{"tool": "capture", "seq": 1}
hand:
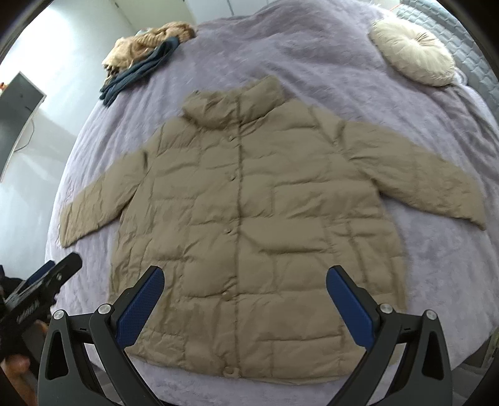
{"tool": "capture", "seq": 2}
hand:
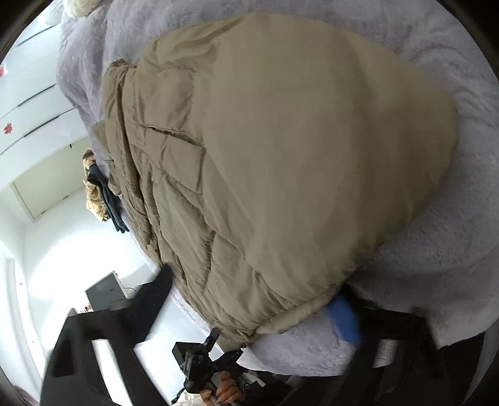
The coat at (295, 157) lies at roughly 5.7cm from the camera.
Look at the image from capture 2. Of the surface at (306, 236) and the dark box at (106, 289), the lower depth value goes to the surface at (306, 236).
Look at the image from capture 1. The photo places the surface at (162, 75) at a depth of 55.4cm.
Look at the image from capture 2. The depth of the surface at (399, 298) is 8.0cm.
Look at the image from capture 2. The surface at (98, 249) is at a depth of 162.0cm.
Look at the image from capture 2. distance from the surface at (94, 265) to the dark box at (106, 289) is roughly 35.3cm
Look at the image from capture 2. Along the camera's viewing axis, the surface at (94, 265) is 148.9cm out.
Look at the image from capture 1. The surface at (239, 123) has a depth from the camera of 37.6cm.
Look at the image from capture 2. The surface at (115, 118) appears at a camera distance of 22.1cm.
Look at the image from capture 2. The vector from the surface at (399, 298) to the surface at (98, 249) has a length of 230.6cm.
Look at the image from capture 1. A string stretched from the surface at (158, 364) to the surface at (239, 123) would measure 50.0cm.
